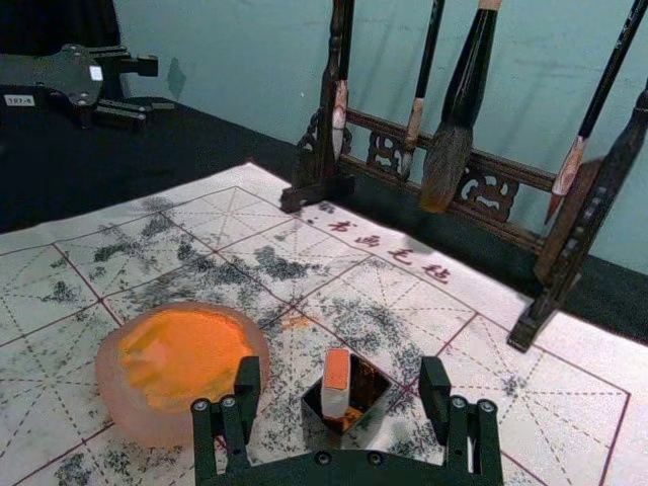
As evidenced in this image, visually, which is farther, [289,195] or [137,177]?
[137,177]

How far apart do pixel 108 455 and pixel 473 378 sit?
208mm

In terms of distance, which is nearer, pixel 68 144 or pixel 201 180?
pixel 201 180

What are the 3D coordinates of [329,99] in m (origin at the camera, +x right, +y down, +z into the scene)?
(0.008, -0.138, 0.383)

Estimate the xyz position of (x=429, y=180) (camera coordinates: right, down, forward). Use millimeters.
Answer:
(83, -48, 304)

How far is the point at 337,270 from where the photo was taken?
1.097 feet

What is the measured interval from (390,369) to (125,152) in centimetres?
46.4

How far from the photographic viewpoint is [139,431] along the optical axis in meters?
0.194

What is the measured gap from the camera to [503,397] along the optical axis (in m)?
0.237

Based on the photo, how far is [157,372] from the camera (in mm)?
221

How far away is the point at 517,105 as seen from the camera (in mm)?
386

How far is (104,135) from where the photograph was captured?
23.03 inches

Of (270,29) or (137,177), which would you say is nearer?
(137,177)

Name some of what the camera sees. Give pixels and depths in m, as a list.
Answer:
- small dark open box (370,389): 0.202 m
- block (334,385): 0.161 m

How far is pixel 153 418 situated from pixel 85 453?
0.123 ft

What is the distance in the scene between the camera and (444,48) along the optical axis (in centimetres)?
41.5

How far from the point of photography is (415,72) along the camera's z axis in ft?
1.457

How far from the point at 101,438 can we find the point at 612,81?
33.5 centimetres
